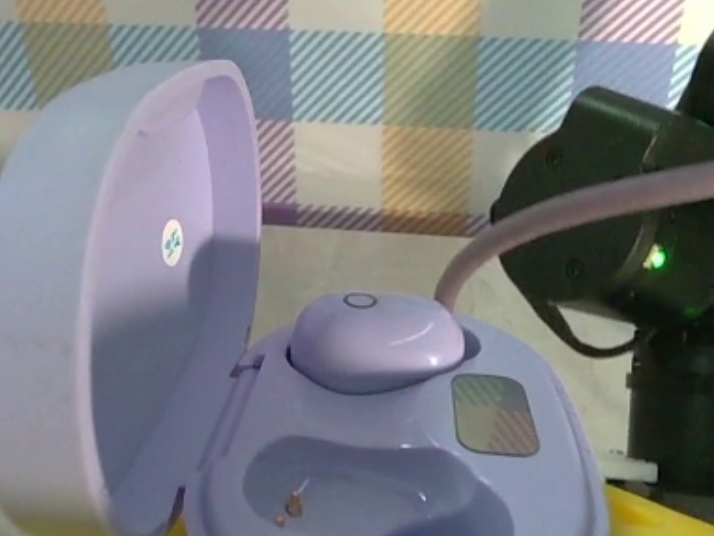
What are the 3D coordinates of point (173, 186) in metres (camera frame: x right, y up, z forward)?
(-0.021, 0.009, 0.084)

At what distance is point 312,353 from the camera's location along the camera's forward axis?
0.284ft

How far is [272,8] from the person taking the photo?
2.213ft

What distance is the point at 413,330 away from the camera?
87 millimetres

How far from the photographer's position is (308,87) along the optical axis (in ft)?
2.315

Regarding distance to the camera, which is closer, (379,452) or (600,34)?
(379,452)

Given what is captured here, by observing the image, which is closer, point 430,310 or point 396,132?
point 430,310

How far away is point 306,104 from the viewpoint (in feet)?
2.339

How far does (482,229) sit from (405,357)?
26.60 inches

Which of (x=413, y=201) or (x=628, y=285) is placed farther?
(x=413, y=201)

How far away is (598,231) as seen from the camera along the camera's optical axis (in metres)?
0.214

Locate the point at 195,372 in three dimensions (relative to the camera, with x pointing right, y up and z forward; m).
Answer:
(-0.020, -0.013, 0.094)

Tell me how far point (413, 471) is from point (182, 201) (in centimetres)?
4.0

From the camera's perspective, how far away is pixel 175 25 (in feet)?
2.280

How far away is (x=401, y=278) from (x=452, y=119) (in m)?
0.186

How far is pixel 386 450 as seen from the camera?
73 millimetres

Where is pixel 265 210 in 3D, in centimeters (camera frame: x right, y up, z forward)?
(-9.5, 6.0, 77.5)

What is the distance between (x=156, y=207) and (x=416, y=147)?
652 millimetres

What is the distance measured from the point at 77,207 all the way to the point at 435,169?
685mm

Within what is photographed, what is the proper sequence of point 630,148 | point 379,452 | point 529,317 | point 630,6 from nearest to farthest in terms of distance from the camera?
point 379,452, point 630,148, point 529,317, point 630,6

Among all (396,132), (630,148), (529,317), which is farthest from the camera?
(396,132)

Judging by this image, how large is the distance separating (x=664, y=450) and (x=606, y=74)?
1.587ft

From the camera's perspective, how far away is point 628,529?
7.1 cm
